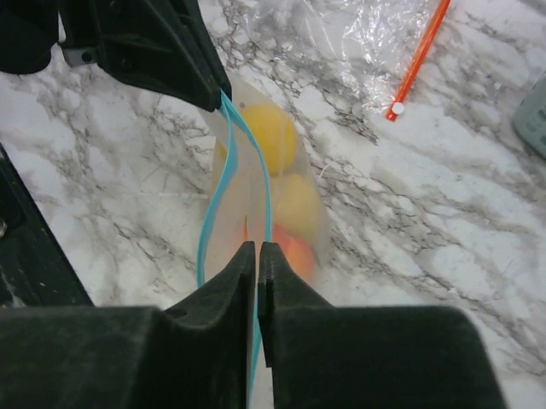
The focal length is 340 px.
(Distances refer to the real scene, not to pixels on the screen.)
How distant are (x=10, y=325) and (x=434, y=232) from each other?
1.303 ft

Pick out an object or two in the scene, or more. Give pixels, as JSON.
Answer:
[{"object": "fake food", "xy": [273, 141]}]

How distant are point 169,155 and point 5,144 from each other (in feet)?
0.774

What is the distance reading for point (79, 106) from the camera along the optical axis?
0.469 m

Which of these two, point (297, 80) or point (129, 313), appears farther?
point (297, 80)

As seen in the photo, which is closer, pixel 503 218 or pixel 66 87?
pixel 503 218

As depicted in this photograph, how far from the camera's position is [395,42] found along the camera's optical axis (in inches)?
18.50

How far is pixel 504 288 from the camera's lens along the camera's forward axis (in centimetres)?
34.7

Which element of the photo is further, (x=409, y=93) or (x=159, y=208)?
(x=409, y=93)

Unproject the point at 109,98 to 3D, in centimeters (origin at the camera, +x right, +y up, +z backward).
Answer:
(-23.3, 15.2, -47.0)

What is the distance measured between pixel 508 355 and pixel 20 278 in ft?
1.747

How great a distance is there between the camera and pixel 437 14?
418mm

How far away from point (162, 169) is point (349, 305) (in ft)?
0.912

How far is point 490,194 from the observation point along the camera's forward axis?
383 mm

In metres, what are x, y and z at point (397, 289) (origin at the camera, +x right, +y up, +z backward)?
(0.131, -0.088, -0.354)

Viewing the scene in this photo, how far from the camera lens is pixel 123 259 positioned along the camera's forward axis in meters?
0.386

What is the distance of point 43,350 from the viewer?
31 mm

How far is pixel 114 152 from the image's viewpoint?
0.438 metres
